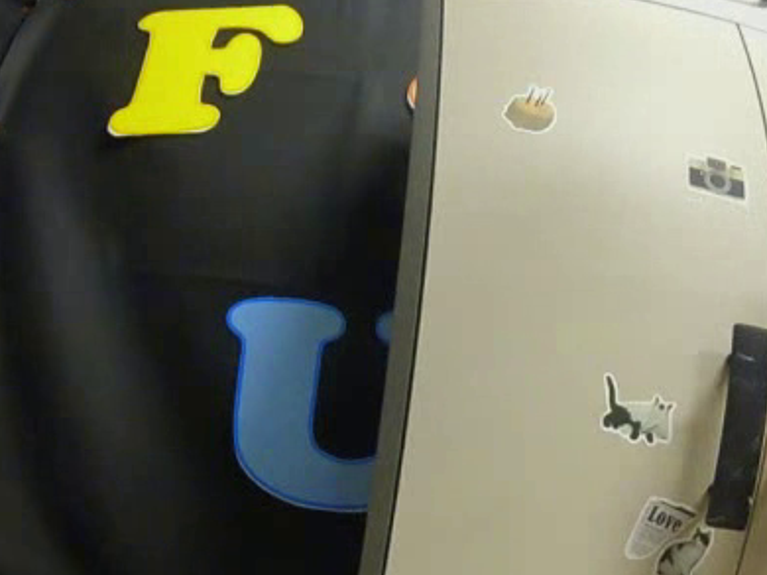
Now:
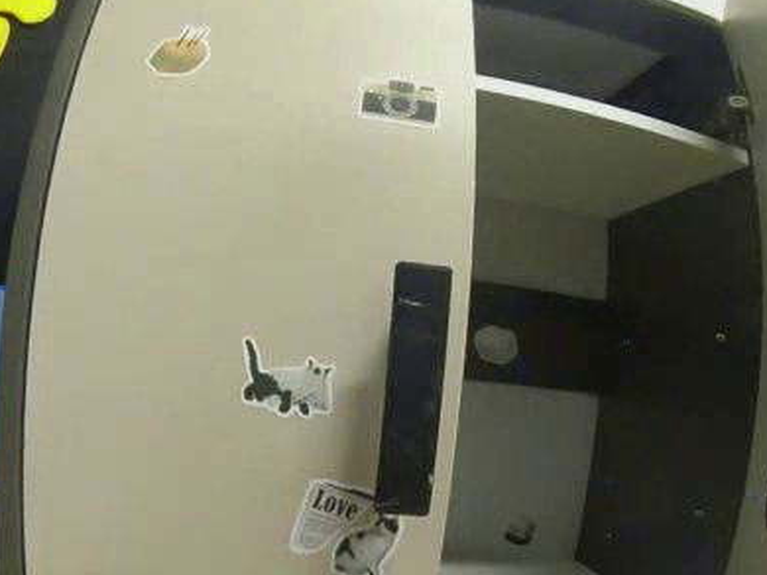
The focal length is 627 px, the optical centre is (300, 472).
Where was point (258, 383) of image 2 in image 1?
[615, 413]
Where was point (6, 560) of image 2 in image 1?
[369, 552]
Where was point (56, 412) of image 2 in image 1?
[437, 425]
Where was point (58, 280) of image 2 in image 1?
[439, 309]
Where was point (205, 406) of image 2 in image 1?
[567, 429]
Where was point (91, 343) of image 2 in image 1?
[474, 367]
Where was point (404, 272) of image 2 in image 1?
[740, 332]
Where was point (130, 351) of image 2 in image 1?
[509, 377]
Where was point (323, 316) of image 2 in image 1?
[664, 360]
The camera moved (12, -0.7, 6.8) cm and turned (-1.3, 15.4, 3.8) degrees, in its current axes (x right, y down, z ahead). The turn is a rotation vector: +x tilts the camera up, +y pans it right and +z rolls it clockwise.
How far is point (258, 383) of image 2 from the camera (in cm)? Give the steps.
Same point in image 1: (615, 413)
Lens distortion: too large to triangulate
Depth by eye ~ 35.2 cm
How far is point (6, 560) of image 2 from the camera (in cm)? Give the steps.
Same point in image 1: (369, 552)
Lens distortion: too large to triangulate
Depth by eye ~ 36.1 cm
